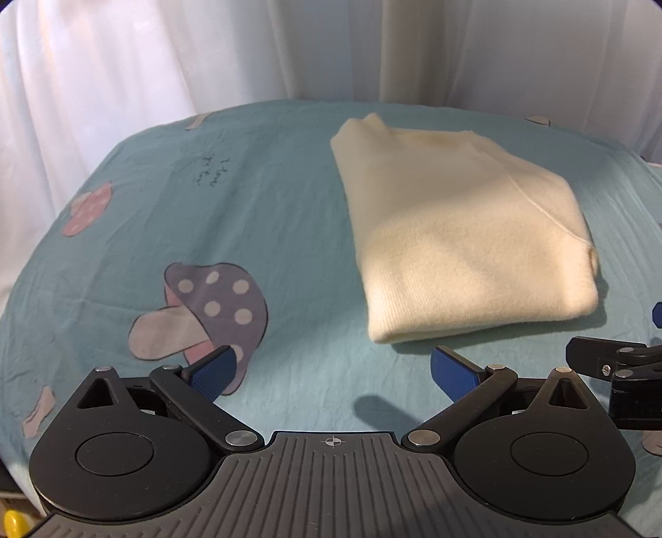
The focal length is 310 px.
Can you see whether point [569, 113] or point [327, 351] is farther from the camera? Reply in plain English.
Point [569, 113].
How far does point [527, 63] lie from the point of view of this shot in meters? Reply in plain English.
That's 0.392 m.
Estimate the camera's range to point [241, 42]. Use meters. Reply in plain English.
Estimated at 0.427 m.
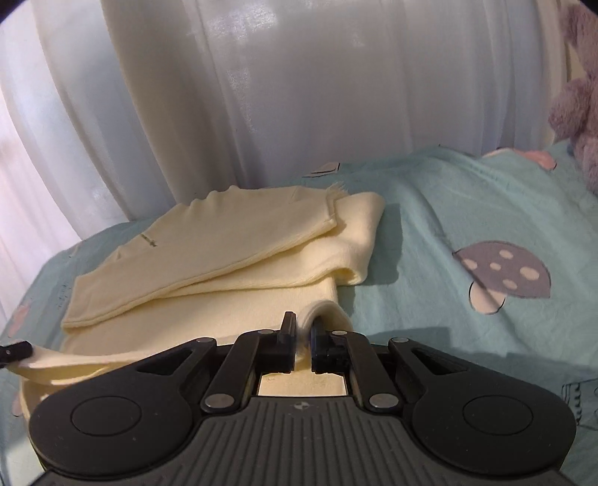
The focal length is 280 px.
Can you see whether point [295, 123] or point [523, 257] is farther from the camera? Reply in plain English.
Point [295, 123].
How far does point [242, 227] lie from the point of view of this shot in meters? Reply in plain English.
That's 0.347 m.
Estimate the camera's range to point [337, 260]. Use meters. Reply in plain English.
Estimated at 0.233 m.
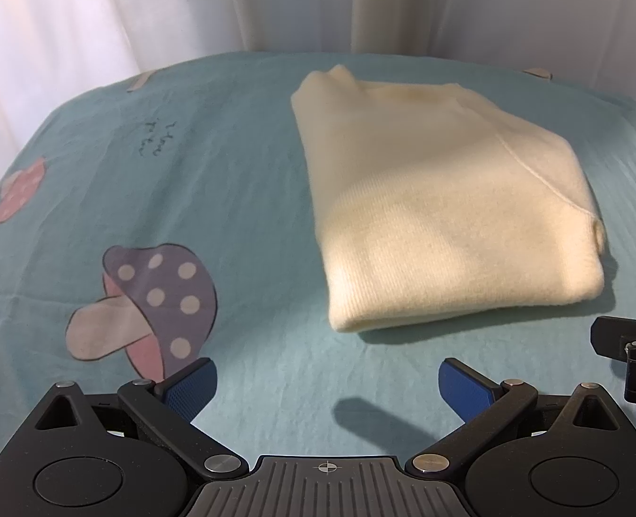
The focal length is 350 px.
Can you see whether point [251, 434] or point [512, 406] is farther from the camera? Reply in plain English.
Point [251, 434].
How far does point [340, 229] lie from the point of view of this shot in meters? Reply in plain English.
That's 0.210 m.
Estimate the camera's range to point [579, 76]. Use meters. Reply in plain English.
Estimated at 0.466 m.
